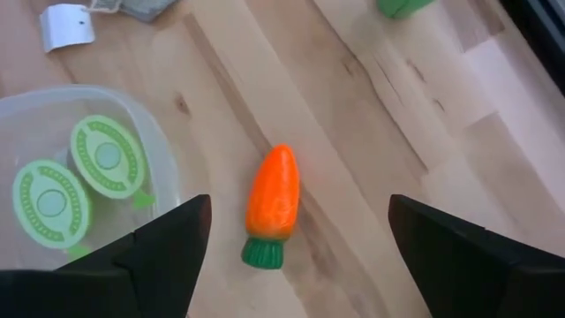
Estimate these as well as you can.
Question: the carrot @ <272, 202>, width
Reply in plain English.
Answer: Around 4.0 centimetres, I'd say.

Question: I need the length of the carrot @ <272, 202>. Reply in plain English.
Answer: I'd guess 9.8 centimetres.

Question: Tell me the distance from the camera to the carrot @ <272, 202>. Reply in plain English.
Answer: It's 22.1 centimetres away.

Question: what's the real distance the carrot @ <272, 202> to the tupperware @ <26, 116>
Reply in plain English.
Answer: Estimated: 19.3 centimetres.

